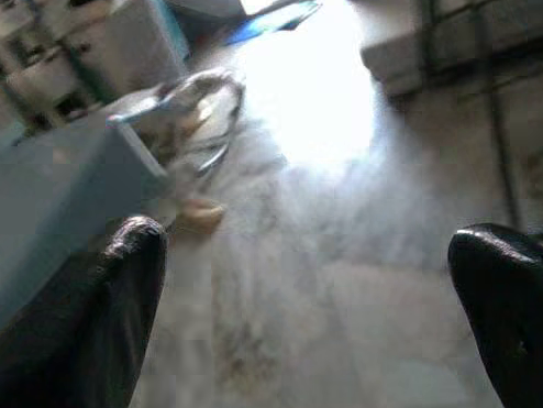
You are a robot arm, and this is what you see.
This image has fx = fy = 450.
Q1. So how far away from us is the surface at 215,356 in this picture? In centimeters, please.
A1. 99.6 cm.

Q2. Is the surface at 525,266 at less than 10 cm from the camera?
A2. Yes.

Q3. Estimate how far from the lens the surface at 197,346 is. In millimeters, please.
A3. 1039 mm.

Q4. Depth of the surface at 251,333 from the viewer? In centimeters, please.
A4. 100.6 cm.

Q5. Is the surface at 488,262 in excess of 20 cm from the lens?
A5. No.

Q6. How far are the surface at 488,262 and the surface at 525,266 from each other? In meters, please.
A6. 0.011 m.

